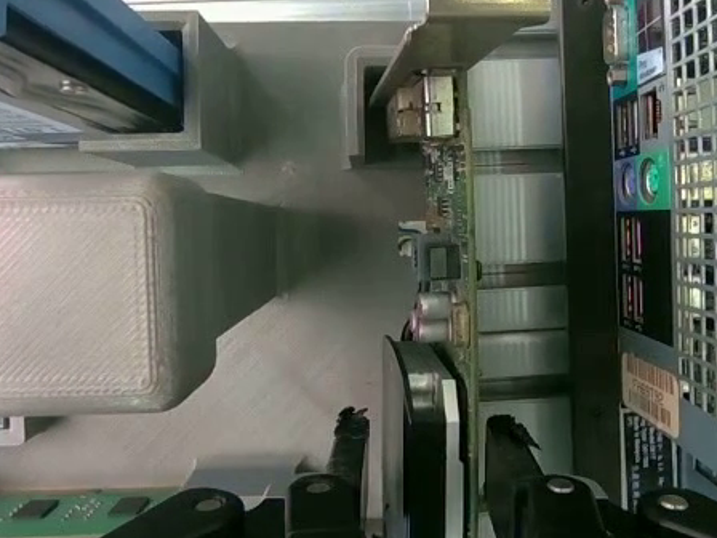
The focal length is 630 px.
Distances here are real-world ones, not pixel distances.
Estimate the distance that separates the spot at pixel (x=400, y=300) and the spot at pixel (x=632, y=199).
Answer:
81 millimeters
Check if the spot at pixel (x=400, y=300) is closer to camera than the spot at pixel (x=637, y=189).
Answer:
no
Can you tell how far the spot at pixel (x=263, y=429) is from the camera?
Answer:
219 millimeters.
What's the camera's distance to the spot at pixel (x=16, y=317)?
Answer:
74 millimeters or so.
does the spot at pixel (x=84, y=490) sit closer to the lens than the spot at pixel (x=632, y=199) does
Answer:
no
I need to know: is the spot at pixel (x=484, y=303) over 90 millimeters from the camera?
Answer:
yes
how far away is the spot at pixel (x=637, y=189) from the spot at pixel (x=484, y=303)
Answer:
Around 66 millimeters, point to point.
